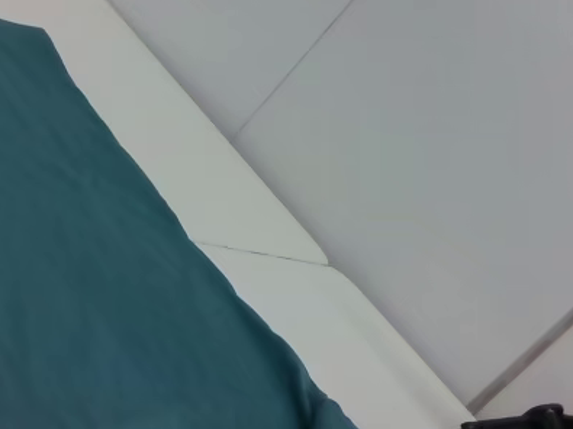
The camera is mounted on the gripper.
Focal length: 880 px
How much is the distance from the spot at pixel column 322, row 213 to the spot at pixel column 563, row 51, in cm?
27.6cm
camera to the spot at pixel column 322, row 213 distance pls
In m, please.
That's 0.919m.
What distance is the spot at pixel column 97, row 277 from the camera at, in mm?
I'd estimate 494mm.
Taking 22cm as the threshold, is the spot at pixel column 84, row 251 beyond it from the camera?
Yes
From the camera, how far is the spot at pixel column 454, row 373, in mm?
846mm or so.
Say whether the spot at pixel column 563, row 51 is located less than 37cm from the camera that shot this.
No
